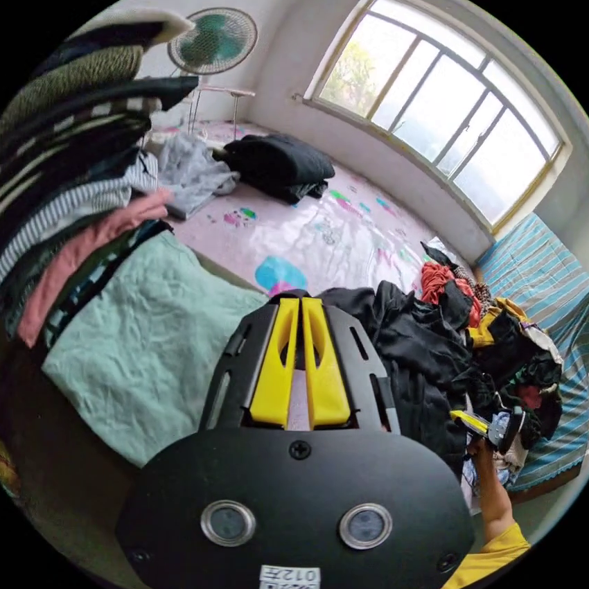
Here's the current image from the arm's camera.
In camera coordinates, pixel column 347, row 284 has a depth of 25.2 inches.
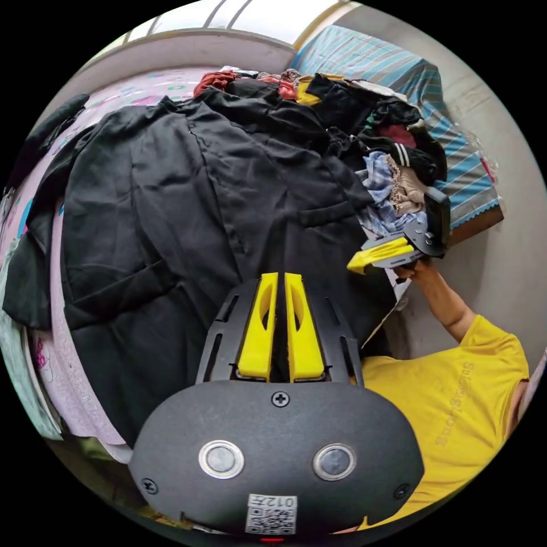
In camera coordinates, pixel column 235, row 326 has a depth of 3.1 inches.
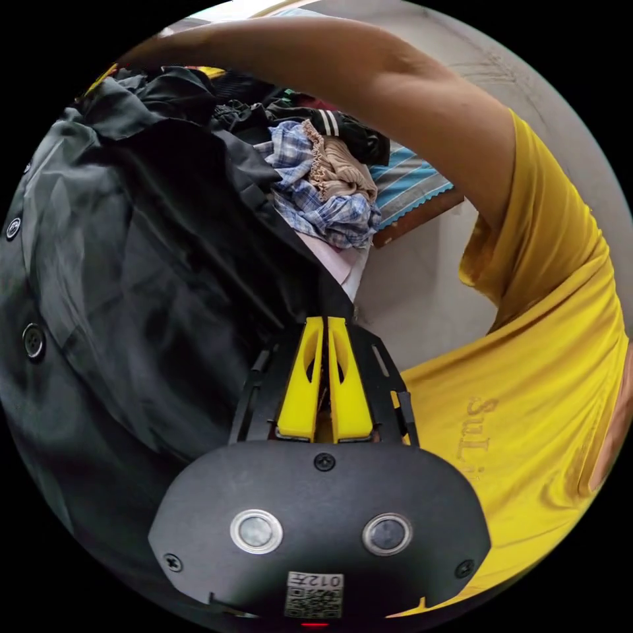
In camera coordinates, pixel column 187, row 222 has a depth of 5.7 inches.
